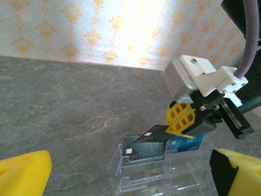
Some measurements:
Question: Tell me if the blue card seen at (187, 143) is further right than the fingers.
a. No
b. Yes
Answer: b.

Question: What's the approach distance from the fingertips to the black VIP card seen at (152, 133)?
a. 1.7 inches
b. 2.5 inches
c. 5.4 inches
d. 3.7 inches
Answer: c.

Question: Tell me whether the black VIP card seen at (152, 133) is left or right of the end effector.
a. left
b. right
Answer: b.

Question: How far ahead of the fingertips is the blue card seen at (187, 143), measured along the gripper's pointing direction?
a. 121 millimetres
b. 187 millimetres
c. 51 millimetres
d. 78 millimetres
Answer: b.

